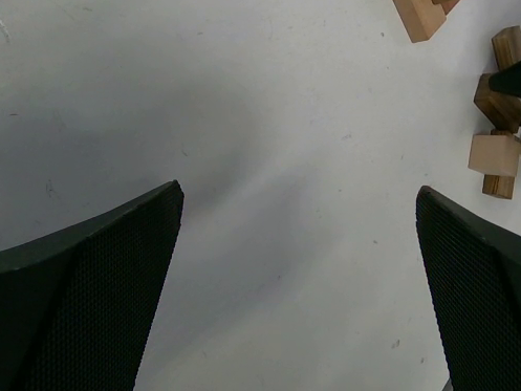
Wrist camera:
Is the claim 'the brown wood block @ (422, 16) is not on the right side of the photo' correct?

No

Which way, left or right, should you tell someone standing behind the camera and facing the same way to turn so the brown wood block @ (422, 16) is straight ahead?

Right

